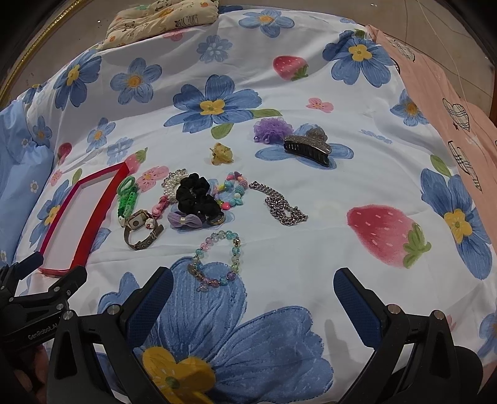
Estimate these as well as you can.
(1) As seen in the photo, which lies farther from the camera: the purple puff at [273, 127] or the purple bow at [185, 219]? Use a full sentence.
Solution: Of the purple puff at [273, 127] and the purple bow at [185, 219], the camera is farther from the purple puff.
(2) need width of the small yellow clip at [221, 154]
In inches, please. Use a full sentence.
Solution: The real width of the small yellow clip at [221, 154] is roughly 1.5 inches.
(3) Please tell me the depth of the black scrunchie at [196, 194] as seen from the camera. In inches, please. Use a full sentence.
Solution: The distance from the camera to the black scrunchie at [196, 194] is 10.1 inches.
